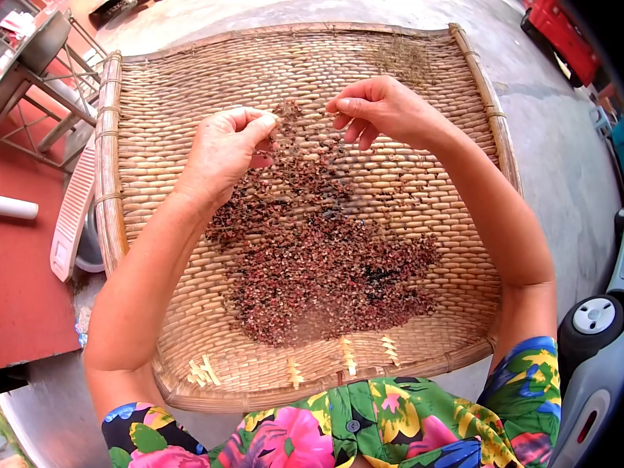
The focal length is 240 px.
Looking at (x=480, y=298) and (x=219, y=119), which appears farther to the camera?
(x=480, y=298)

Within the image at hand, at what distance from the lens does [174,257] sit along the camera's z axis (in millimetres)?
177

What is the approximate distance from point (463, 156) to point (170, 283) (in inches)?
11.22

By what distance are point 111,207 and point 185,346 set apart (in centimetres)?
21.7

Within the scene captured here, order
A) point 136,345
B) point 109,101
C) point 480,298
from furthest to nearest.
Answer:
point 480,298, point 109,101, point 136,345

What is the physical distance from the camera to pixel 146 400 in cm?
14.4

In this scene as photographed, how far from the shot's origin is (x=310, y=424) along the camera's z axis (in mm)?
194

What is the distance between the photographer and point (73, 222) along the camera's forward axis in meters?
0.584

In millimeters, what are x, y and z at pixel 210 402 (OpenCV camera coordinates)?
(-121, 212, 227)

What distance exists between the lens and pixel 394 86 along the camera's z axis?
0.185 m

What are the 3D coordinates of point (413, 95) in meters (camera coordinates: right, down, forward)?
(0.097, -0.127, 0.181)

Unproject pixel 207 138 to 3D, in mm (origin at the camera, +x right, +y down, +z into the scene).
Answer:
(-84, -80, 174)

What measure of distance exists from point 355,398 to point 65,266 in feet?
3.538

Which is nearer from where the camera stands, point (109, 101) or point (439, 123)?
point (439, 123)

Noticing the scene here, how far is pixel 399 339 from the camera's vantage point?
34.0 cm

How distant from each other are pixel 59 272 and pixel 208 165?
3.411 feet

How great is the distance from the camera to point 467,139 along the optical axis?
175 millimetres

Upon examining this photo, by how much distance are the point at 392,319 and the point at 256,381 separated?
0.235 m

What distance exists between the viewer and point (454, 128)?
0.177 metres

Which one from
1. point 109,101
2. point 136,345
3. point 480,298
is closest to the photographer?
point 136,345

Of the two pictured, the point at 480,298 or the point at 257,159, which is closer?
the point at 257,159

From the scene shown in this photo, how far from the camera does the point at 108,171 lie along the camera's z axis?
0.210 metres

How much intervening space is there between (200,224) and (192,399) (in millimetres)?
226
